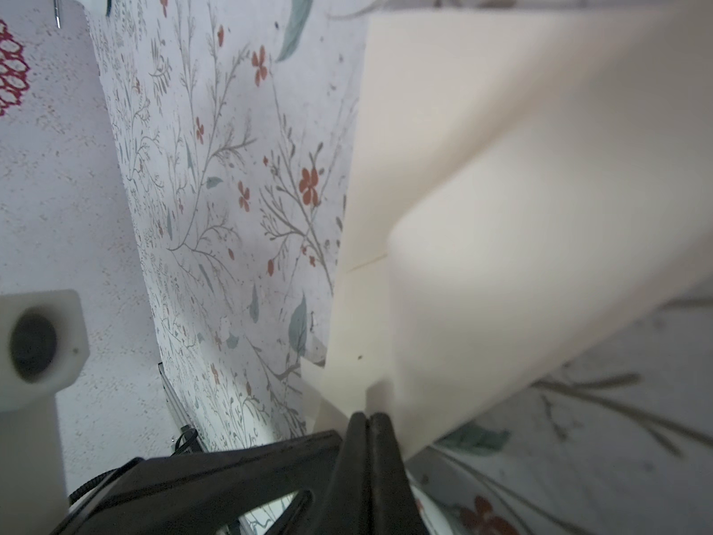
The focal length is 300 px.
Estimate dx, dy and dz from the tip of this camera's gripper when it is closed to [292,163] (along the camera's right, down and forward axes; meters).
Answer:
(-0.027, -0.084, 0.014)

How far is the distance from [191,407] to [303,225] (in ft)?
1.28

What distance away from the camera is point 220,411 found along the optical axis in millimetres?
280

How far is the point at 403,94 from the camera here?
0.219ft

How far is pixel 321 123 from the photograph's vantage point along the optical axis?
0.302 ft

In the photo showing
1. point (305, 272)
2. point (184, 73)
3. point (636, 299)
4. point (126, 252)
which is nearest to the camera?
point (636, 299)

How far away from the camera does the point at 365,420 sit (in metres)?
0.09

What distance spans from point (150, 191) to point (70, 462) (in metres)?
0.53

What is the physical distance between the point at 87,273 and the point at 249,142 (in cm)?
58.2

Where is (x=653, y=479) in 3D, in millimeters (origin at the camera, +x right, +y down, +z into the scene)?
(48, 32, 46)

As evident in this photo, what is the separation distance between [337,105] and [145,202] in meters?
0.38

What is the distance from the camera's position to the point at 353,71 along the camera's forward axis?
7.8cm

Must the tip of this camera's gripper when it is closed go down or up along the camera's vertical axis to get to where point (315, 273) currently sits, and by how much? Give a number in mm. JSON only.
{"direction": "up", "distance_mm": 47}

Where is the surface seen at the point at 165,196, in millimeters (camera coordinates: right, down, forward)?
(-172, -60, 279)

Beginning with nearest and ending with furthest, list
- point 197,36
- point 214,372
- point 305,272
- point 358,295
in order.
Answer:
point 358,295, point 305,272, point 197,36, point 214,372

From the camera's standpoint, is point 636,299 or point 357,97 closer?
point 636,299

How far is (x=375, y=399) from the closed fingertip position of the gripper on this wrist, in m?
0.009

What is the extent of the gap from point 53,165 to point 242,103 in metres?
0.57

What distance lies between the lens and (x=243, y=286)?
17.1 centimetres

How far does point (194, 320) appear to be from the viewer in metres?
0.29

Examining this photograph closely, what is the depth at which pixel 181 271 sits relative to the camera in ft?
0.94

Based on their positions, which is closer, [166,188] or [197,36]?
[197,36]

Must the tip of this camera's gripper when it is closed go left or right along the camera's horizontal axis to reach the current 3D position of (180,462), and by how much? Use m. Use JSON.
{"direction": "left", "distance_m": 0.068}

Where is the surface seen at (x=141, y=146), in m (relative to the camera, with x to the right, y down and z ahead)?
(-0.222, -0.118, 0.319)

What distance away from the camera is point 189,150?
19.9cm

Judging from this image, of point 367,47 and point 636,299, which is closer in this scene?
point 636,299

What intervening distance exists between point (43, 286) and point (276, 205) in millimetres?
606
